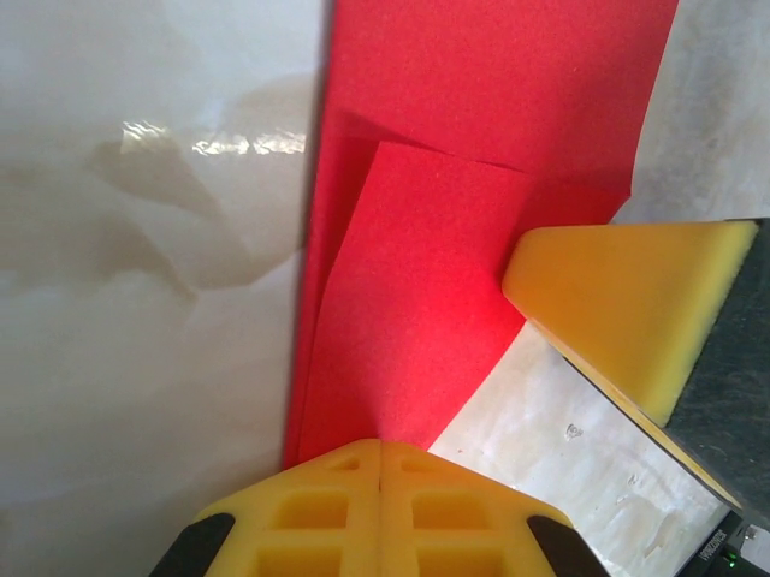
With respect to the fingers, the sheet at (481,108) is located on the right.
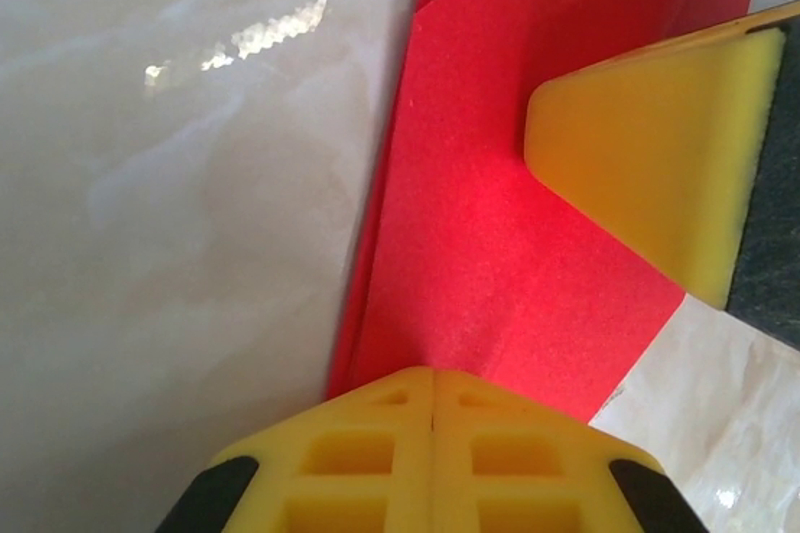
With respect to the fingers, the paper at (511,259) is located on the right.
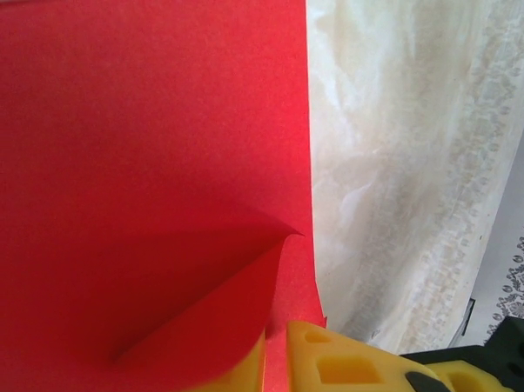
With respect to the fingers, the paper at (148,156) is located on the left.
